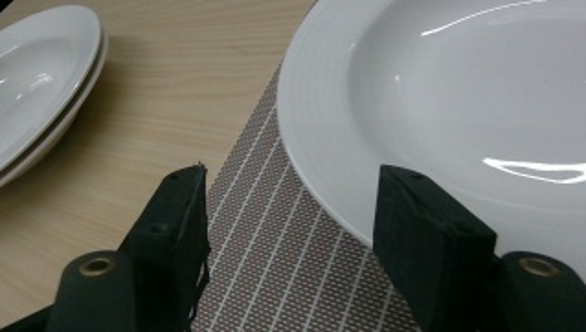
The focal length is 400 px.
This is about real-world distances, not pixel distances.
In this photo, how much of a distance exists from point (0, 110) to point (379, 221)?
36.5 centimetres

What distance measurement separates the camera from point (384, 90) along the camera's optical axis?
7.82 inches

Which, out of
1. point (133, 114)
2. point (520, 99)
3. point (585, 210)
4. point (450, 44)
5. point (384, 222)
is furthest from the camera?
point (133, 114)

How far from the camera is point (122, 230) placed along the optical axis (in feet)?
0.698

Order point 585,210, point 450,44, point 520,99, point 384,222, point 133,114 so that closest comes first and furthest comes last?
point 384,222
point 585,210
point 520,99
point 450,44
point 133,114

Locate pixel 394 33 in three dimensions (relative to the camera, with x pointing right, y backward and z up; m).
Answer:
(0.050, -0.207, 0.067)

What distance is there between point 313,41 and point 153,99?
13.5 centimetres

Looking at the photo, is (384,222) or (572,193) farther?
(572,193)

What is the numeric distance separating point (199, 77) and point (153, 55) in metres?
0.066

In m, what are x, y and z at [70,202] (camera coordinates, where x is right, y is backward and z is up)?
(-0.140, -0.240, -0.023)

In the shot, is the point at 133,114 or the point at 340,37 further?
the point at 133,114

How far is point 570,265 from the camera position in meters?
0.117

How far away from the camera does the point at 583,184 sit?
0.155 m

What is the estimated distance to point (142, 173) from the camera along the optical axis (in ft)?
0.770

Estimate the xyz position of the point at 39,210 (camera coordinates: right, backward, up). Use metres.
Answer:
(-0.165, -0.244, -0.029)

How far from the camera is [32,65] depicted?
33.0 centimetres

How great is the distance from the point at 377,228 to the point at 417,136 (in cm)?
9.9

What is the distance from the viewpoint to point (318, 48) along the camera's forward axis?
195mm

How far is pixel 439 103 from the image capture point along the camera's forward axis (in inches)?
7.59

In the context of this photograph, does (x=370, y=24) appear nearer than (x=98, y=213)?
Yes

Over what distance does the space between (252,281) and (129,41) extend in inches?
10.47

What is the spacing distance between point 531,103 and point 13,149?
267mm

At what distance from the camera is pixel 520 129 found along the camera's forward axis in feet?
0.573
